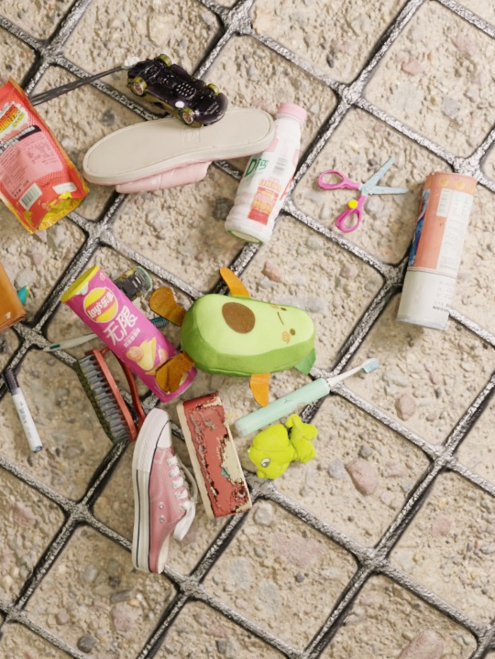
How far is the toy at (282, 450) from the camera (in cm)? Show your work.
Edges: (251, 461), (316, 429)
Real size across the line of sight ≈ 10.6 cm
Size in pixels = √((316 − 251)² + (461 − 429)²) = 72 px
Focal length ≈ 840 px
Depth = focal length × real size / size in pixels = 840 × 10.6 / 72 = 123.7 cm
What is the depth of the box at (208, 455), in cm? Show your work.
Edges: (195, 397), (230, 514)
Real size across the line of sight ≈ 17.3 cm
Size in pixels = √((230 − 195)² + (514 − 397)²) = 122 px
Depth = focal length × real size / size in pixels = 840 × 17.3 / 122 = 119.1 cm
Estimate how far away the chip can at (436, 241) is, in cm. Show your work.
Edges: (454, 173), (421, 327)
Real size across the line of sight ≈ 22.1 cm
Size in pixels = √((454 − 421)² + (327 − 173)²) = 157 px
Depth = focal length × real size / size in pixels = 840 × 22.1 / 157 = 118.2 cm
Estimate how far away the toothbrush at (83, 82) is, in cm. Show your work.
Edges: (30, 102), (137, 59)
Real size across the line of sight ≈ 16.8 cm
Size in pixels = √((137 − 30)² + (102 − 59)²) = 115 px
Depth = focal length × real size / size in pixels = 840 × 16.8 / 115 = 122.7 cm
